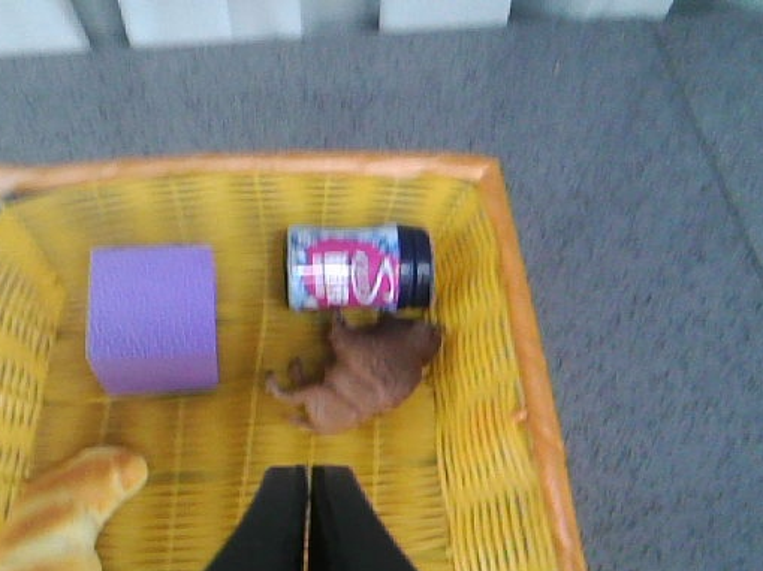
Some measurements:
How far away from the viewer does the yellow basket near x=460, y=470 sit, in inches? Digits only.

14.6

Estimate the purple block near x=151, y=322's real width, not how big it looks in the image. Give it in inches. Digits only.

2.4

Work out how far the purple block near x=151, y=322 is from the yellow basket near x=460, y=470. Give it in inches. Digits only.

6.7

